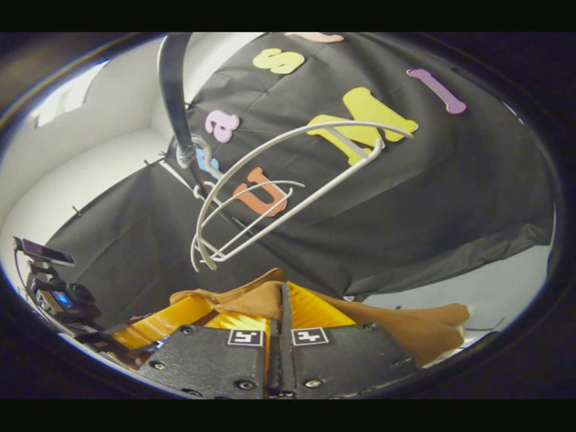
<question>Along the viewing direction, how far away is the spot at pixel (380, 225) (centimeters)? Just the number.</question>
<answer>91.5</answer>
<question>Estimate the true distance between the spot at pixel (326, 173) and the spot at pixel (245, 347). [centimeters] Just the number.</question>
<answer>84.5</answer>
<question>For this image, determine the depth of the spot at pixel (245, 347). [centimeters] Just the number.</question>
<answer>6.2</answer>
<question>Find the distance between the spot at pixel (326, 173) and the camera. [centimeters] Just the number.</question>
<answer>83.9</answer>
<question>Can you estimate how far the spot at pixel (187, 281) is from the spot at pixel (168, 350) (centimeters)? Just the number.</question>
<answer>135.8</answer>
<question>Please report the distance between the lens and the spot at pixel (187, 281). [centimeters] Just the number.</question>
<answer>116.5</answer>
